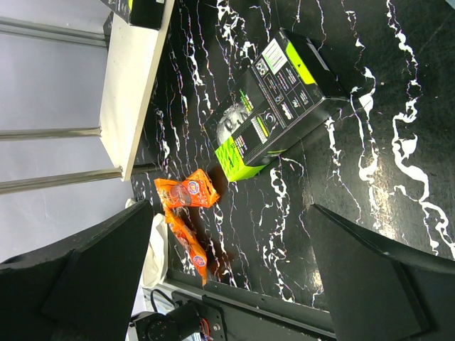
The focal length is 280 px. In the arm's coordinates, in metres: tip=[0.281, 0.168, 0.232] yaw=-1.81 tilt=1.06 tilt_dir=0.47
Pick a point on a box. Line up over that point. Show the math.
Box: pixel (288, 92)
Spot straight below the gripper: (388, 170)
Error right in the picture: about -0.085 m
Error up in the picture: about 0.083 m
Picture right, in the arm's axes = (cos(yaw), sin(yaw)) = (cos(-1.81), sin(-1.81)) = (-0.237, -0.972)
Picture up, in the arm's axes = (-sin(yaw), cos(yaw)) = (0.972, -0.237)
Move = error right * picture right + error up * picture up = -0.085 * (-0.237, -0.972) + 0.083 * (0.972, -0.237) = (0.101, 0.063) m
Goal = tip + move = (0.281, 0.168) + (0.101, 0.063) = (0.382, 0.231) m
Distance to move = sqrt(0.101^2 + 0.063^2) = 0.119 m
Lined up to begin with (within 0.02 m)? 0.119 >= 0.02, so no
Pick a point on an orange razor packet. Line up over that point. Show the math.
Orange razor packet: pixel (185, 236)
Spot straight below the gripper: (388, 170)
Error right in the picture: about -0.367 m
Error up in the picture: about -0.170 m
Picture right, in the arm's axes = (cos(yaw), sin(yaw)) = (cos(-1.81), sin(-1.81)) = (-0.237, -0.972)
Picture up, in the arm's axes = (-sin(yaw), cos(yaw)) = (0.972, -0.237)
Move = error right * picture right + error up * picture up = -0.367 * (-0.237, -0.972) + (-0.170) * (0.972, -0.237) = (-0.078, 0.397) m
Goal = tip + move = (0.281, 0.168) + (-0.078, 0.397) = (0.203, 0.565) m
Distance to move = sqrt((-0.078)^2 + 0.397^2) = 0.405 m
Lined up to begin with (within 0.02 m)? 0.405 >= 0.02, so no
